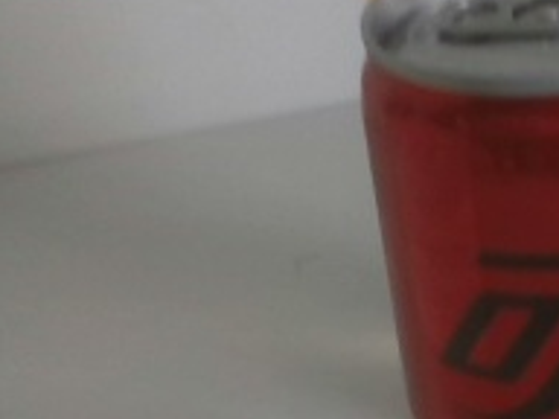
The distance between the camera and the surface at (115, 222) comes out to 465 millimetres.
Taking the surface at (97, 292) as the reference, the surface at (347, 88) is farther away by 100 millimetres.
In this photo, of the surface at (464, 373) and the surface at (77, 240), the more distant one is the surface at (77, 240).
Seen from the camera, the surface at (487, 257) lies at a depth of 171 millimetres.
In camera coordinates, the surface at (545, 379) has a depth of 177 millimetres.
